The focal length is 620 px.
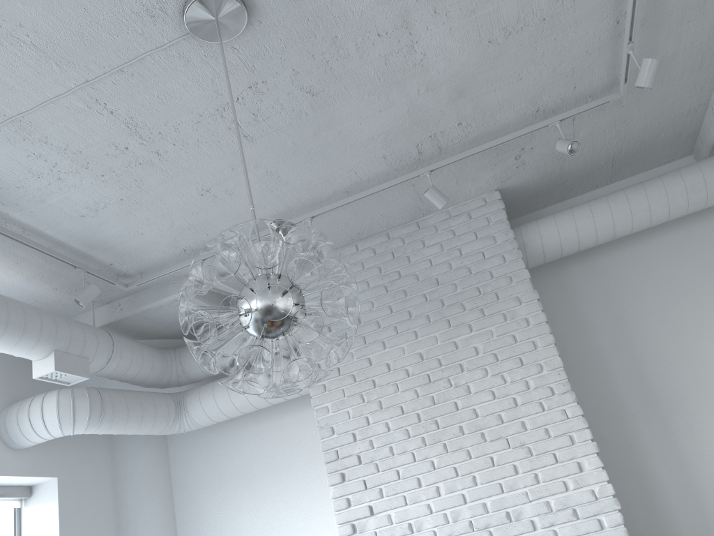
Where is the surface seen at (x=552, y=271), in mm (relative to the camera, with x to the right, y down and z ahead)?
(1451, 23, 4588)

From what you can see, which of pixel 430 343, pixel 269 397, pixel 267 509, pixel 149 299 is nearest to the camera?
pixel 269 397

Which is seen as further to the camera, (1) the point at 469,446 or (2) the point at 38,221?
(1) the point at 469,446

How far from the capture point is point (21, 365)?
14.4 feet

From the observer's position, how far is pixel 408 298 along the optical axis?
4261 millimetres

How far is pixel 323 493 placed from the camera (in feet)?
15.1

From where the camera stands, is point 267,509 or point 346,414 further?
point 267,509

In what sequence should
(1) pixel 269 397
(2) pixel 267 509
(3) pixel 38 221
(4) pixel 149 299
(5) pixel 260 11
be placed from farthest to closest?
(2) pixel 267 509
(4) pixel 149 299
(3) pixel 38 221
(5) pixel 260 11
(1) pixel 269 397

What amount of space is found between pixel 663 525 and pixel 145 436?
3.83 m

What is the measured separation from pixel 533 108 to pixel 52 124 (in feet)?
8.22

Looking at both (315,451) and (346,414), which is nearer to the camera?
(346,414)

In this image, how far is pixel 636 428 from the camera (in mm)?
4071

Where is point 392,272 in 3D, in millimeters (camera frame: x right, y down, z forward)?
(248, 32, 4352)

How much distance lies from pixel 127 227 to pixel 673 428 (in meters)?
3.65

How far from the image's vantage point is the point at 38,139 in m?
2.84

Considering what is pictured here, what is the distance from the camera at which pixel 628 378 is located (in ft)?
13.7

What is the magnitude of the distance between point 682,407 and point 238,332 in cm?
338

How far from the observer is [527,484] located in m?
3.63

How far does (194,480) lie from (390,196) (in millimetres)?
2810

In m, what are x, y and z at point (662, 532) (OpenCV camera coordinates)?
(1.90, 1.64, 3.83)

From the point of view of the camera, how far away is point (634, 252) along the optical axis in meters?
4.44

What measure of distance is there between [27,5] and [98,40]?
27 centimetres

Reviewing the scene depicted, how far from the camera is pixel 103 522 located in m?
4.60
